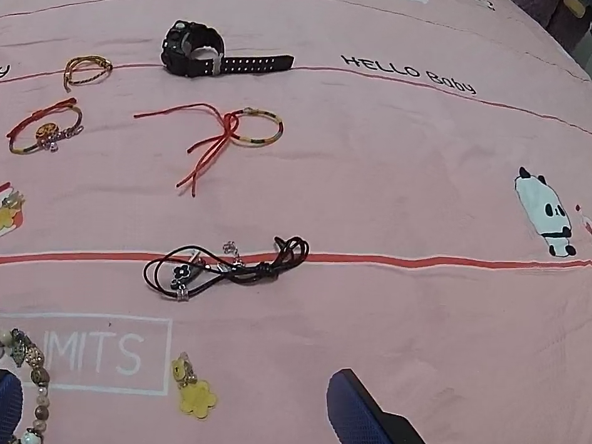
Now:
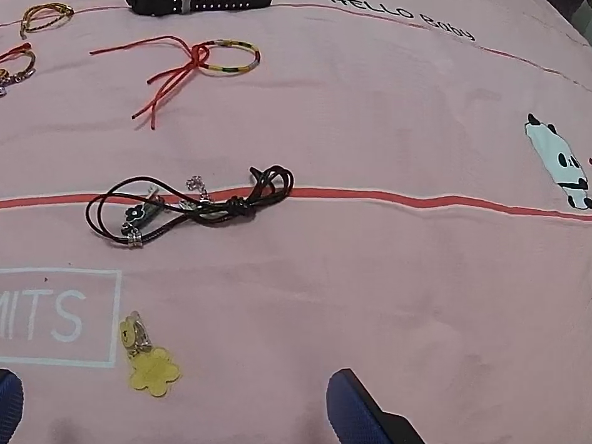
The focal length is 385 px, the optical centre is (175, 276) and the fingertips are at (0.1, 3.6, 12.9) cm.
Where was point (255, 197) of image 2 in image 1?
[278, 262]
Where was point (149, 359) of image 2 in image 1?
[195, 389]
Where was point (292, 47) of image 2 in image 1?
[310, 116]
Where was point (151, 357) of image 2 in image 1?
[196, 388]
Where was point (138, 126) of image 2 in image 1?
[181, 192]
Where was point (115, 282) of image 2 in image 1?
[167, 329]
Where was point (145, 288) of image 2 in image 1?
[190, 333]
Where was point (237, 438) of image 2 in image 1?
out of view
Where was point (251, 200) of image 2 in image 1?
[275, 265]
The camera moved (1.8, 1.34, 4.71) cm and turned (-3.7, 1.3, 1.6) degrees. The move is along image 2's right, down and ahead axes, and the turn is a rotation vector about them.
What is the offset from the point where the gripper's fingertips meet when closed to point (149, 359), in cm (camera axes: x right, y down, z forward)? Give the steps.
Same point in image 1: (195, 389)
Lens distortion: small
Without the rotation = (195, 389) rotated by (3.7, -1.3, -1.6) degrees = (189, 362)
Shift in x = 189 − 149 = 40 px
Pixels from centre = 189 − 175 = 14 px
Depth = (focal length × move right − pixels from centre × move ahead) / shift = (385 × 1.8 − 14 × 4.71) / 40 = (693 − 65.94) / 40 = 627.06 / 40 = 15.7 cm
Right of the camera = (x − centre x) × depth / focal length = (149 − 175) × 15.7 / 385 = -1.1 cm
Down from the camera = (y − centre y) × depth / focal length = (359 − 276) × 15.7 / 385 = 3.4 cm
Offset = (right, down, depth) − fingertips = (-1.1, 3.4, 15.7) − (0.1, 3.6, 12.9) = (-1.2, -0.2, 2.8) cm
Would closing now pinch that exact spot? no
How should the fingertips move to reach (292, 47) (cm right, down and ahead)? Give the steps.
Same point in image 1: (310, 116)
Lens distortion: too large to triangulate
Depth ≈ 24.7 cm
Right of the camera ≈ 9.0 cm
Down from the camera ≈ -17.5 cm
Offset = (right, down, depth) − fingertips = (9.0, -17.5, 24.7) − (0.1, 3.6, 12.9) = (8.9, -21.1, 11.8) cm
Would closing now pinch that exact spot? no
